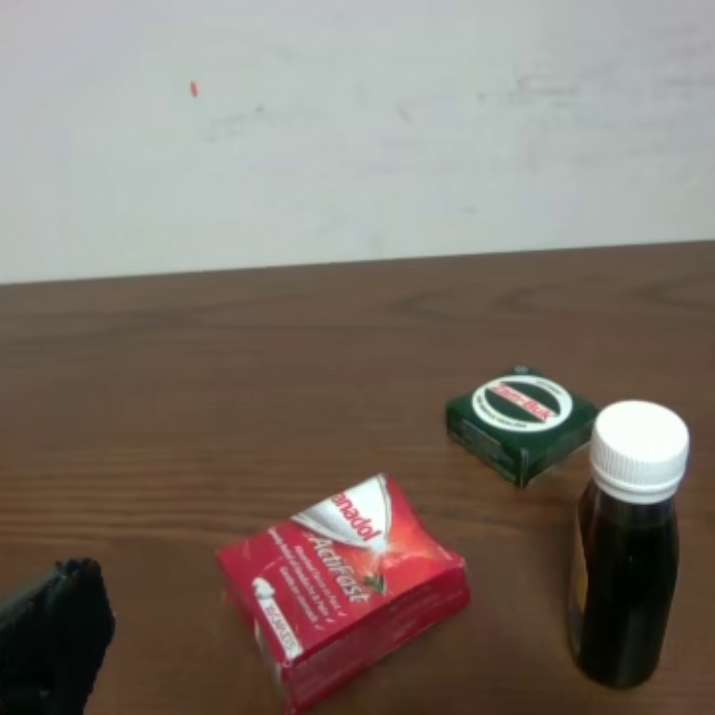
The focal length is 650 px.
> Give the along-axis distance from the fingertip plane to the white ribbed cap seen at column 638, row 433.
That'd be 4 in.
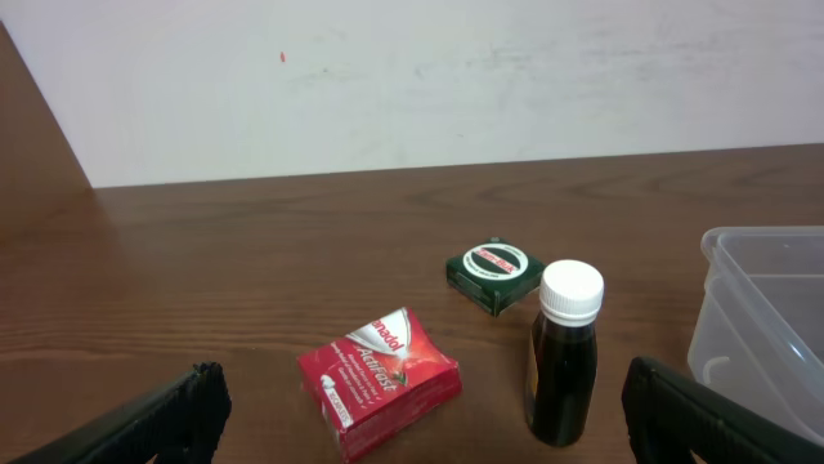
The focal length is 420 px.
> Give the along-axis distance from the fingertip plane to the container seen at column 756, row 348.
That'd be 3 in.
